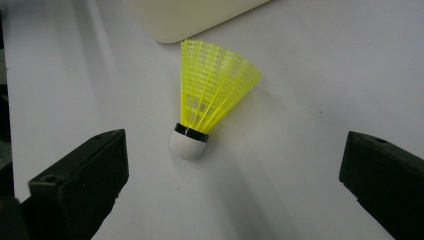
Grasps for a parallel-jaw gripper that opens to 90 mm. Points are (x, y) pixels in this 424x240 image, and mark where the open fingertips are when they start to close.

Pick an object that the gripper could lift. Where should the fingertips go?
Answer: [[174, 50], [256, 111]]

